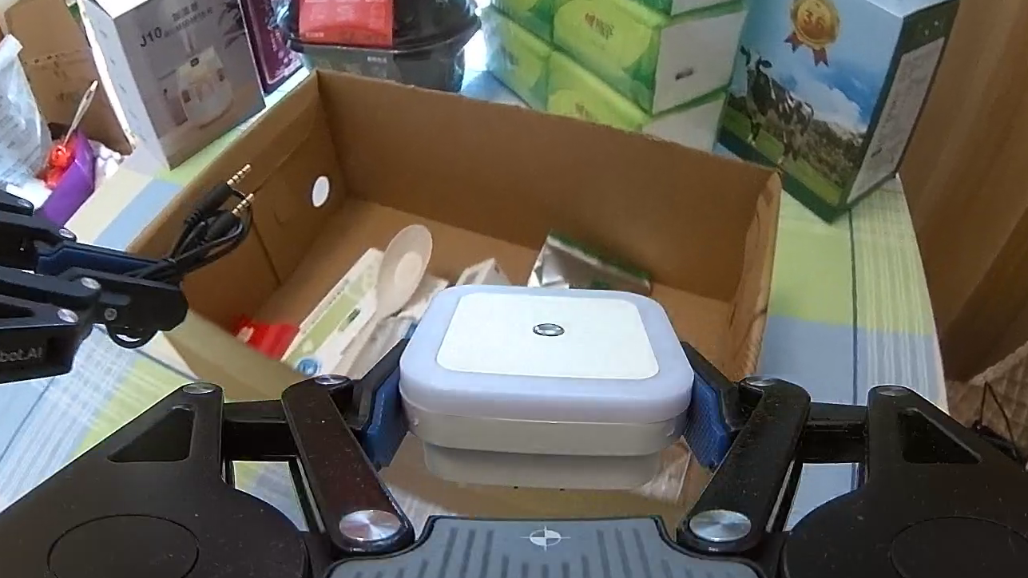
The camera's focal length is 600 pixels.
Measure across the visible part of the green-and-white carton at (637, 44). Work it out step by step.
Physical size ≈ 15.4 cm
Edge pixels: (553, 28), (733, 64)
Size in pixels = √((733 − 553)² + (64 − 28)²) = 184 px
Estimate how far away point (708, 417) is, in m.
0.100
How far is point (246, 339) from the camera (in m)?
0.363
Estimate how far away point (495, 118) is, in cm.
38.4
